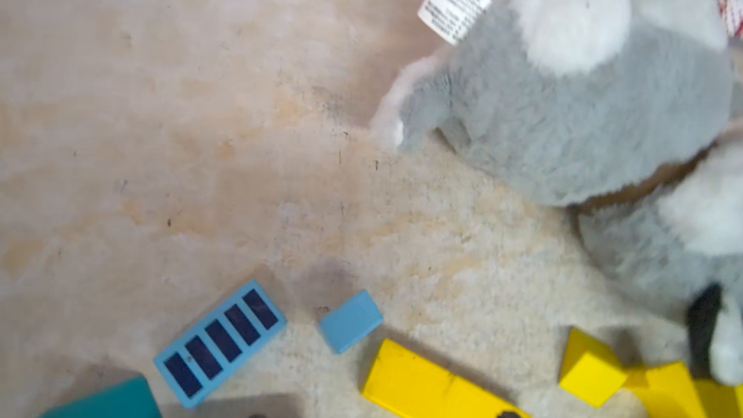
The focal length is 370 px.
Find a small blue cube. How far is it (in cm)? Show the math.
Position in the image: (355, 319)
Edges: (326, 339), (376, 305)
Size in the image = sqrt((376 - 326)^2 + (339 - 305)^2) = 60 px
Real size: about 2.9 cm
Distance = focal length * real size / size in the image = 370 * 2.9 / 60 = 17.9 cm
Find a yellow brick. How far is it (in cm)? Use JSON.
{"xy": [410, 385], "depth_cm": 19.3}
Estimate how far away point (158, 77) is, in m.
0.242
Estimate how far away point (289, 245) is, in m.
0.221
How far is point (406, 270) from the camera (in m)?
0.230
